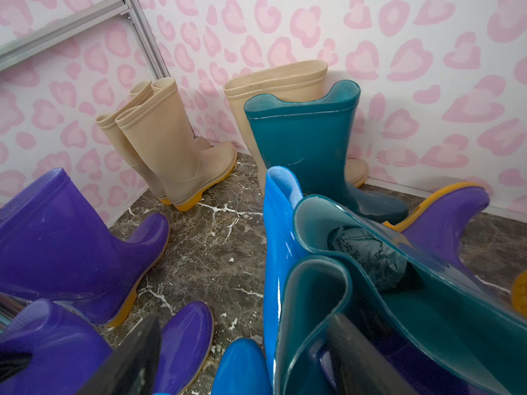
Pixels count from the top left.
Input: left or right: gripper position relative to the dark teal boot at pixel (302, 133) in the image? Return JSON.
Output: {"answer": "left"}
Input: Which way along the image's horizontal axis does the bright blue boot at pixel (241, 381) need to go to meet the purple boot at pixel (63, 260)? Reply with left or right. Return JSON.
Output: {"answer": "left"}
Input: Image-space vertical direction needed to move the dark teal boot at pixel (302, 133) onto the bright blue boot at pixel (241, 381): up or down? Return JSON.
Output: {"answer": "down"}
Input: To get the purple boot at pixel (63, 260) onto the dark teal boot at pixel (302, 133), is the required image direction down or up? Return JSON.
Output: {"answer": "up"}
